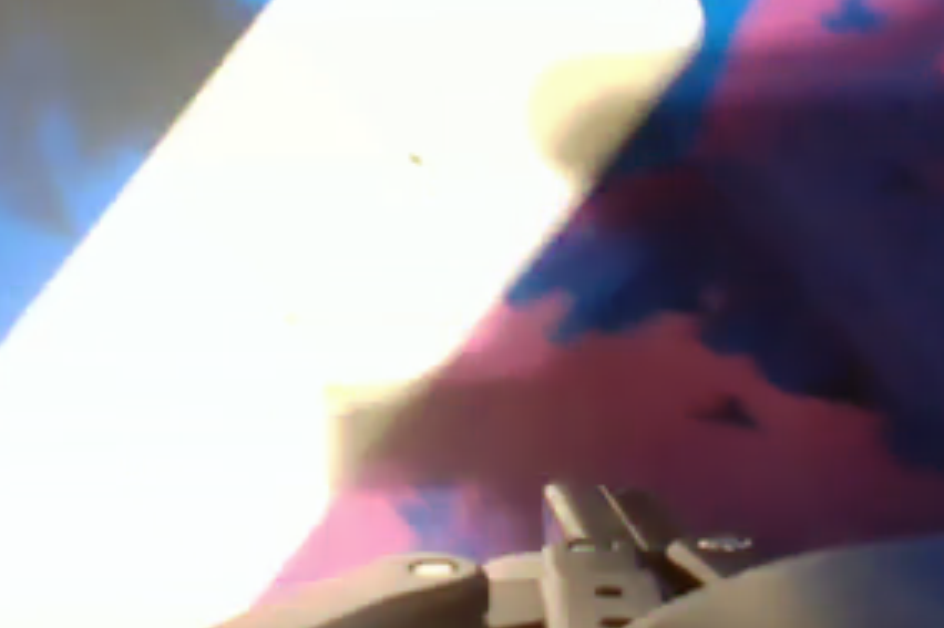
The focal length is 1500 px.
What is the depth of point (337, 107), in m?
0.327
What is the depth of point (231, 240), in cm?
33.1
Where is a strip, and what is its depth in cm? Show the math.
Location: (297, 264)
Edges: (121, 194), (385, 401)
Apparent span = sqrt((385 - 121)^2 + (401 - 194)^2) = 335 px
True span ≈ 7.5 cm
Depth = focal length * true span / apparent span = 1500 * 7.5 / 335 = 33.6 cm
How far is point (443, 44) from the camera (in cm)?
32.4
